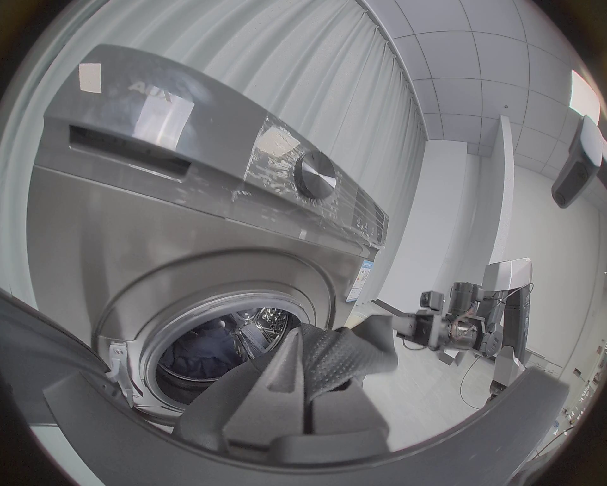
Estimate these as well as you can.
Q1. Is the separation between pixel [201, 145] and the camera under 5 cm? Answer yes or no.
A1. no

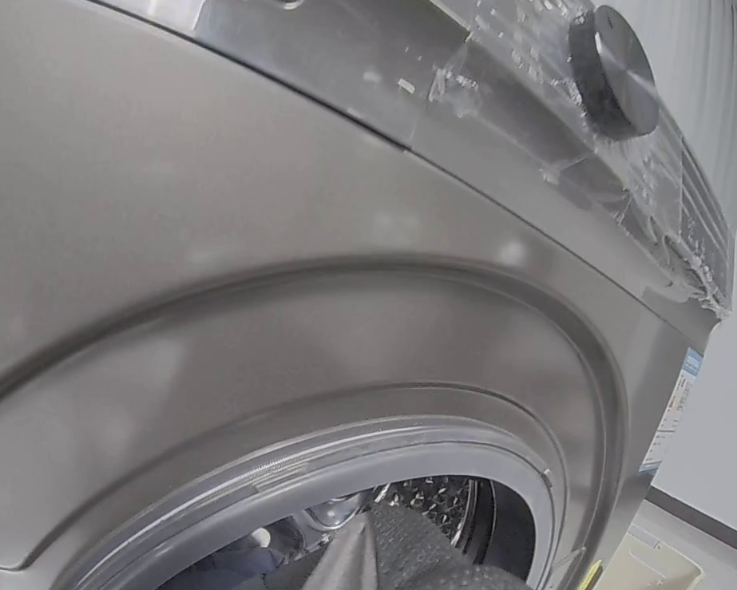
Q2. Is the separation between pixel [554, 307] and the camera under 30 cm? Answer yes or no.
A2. yes

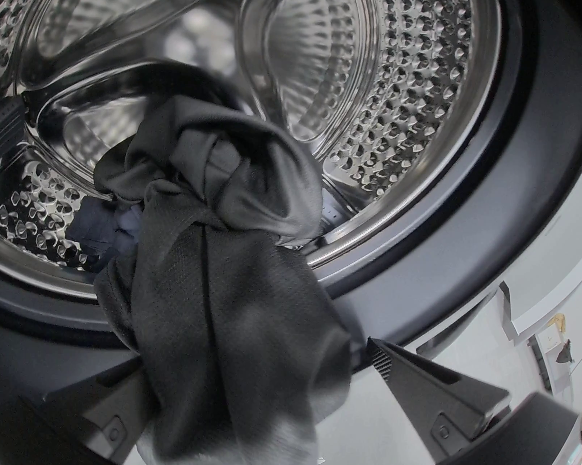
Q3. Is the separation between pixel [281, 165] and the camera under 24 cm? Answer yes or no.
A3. yes

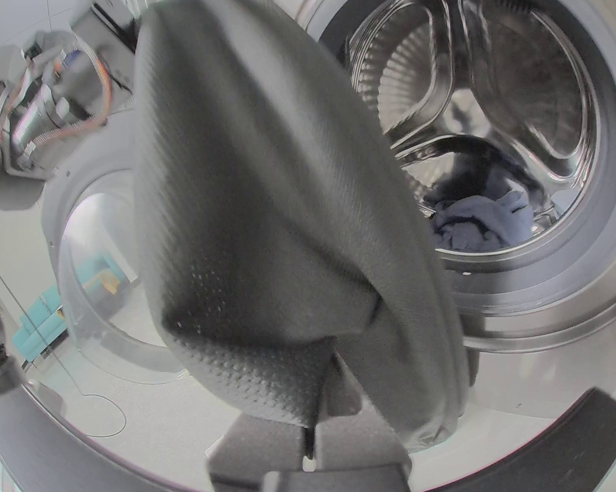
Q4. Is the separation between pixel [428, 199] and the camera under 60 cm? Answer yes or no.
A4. yes

